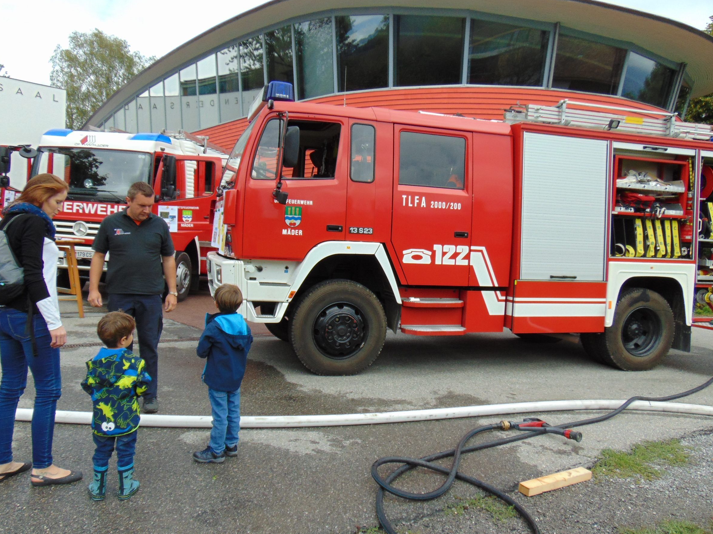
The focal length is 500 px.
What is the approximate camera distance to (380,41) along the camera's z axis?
1404 centimetres

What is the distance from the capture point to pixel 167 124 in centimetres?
2238

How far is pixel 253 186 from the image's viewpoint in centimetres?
490

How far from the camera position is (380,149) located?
5.25m

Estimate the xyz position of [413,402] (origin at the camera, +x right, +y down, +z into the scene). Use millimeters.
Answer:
(525, 1246, 4625)

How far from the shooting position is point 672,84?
15801mm

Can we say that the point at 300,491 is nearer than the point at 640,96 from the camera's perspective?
Yes

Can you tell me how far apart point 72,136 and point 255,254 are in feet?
21.0

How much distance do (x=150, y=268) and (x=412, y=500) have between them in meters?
2.59

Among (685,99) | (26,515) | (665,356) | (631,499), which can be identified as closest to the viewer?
(26,515)

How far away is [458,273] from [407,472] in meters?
2.70

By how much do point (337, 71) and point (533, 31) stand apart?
5440 mm

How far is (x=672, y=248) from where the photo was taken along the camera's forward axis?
619 centimetres

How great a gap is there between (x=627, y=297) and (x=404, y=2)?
10.7 m

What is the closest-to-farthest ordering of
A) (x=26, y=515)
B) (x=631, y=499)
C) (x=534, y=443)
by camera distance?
(x=26, y=515) < (x=631, y=499) < (x=534, y=443)

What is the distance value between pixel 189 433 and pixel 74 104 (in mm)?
43587

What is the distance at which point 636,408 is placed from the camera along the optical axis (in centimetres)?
458

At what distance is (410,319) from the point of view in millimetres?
5492

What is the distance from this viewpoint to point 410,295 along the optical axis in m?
5.45

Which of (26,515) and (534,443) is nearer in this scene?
(26,515)

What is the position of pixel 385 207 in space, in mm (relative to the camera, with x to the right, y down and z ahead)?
(293, -615, 5198)

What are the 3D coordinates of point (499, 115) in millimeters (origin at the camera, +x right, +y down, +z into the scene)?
(3855, -4087, 13712)

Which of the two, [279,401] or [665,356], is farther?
[665,356]
